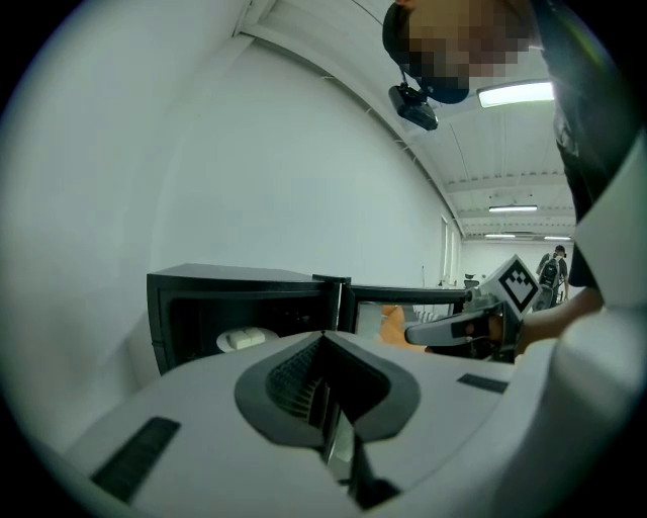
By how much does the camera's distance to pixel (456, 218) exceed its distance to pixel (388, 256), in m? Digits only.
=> 1.90
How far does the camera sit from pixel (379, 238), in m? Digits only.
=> 1.32
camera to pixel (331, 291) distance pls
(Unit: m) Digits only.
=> 0.35
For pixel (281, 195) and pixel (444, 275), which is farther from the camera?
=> pixel (444, 275)
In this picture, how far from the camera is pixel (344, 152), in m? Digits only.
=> 1.03
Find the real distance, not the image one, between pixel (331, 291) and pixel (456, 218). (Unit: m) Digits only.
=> 4.83
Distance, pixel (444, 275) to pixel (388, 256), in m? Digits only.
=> 2.87
